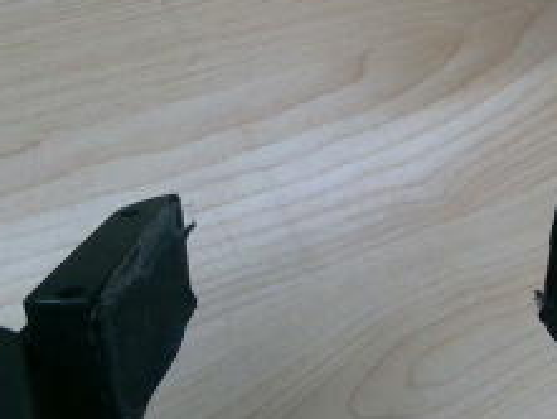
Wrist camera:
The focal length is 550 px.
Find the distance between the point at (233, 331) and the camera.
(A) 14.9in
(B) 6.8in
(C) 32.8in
B
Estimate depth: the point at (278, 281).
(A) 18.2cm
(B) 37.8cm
A
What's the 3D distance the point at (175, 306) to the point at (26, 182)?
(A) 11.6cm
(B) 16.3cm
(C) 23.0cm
A
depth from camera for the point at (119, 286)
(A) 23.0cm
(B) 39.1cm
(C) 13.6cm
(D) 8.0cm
D
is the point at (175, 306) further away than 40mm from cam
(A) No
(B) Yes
B
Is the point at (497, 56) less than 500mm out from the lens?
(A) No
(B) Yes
B
